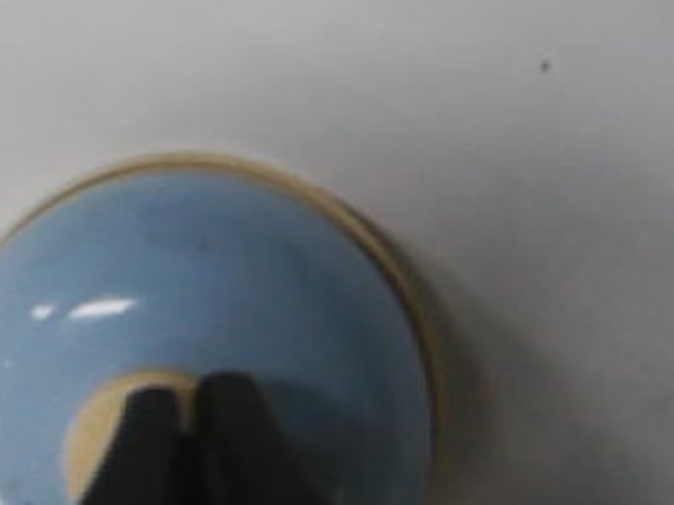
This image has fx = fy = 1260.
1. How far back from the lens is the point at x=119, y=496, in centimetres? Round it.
About 9 cm
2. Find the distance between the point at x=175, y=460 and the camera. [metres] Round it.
About 0.10 m
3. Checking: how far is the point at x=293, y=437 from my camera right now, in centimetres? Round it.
About 14 cm
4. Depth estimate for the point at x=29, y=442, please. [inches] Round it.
About 5 in
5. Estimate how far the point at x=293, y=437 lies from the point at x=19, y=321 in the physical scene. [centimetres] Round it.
About 3 cm
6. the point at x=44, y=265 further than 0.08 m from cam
Yes
